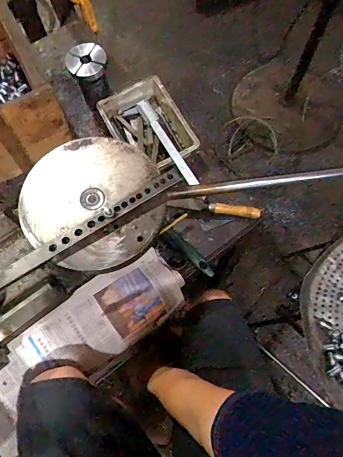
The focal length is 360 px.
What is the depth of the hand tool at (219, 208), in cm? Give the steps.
Edges: (168, 201), (261, 214)
True size parallel to the image plane ≈ 15.6 cm
Size in pixels = √((261 − 168)² + (214 − 201)²) = 94 px
Depth = focal length × true size ÷ size in pixels = 360 × 15.6 ÷ 94 = 59.7 cm
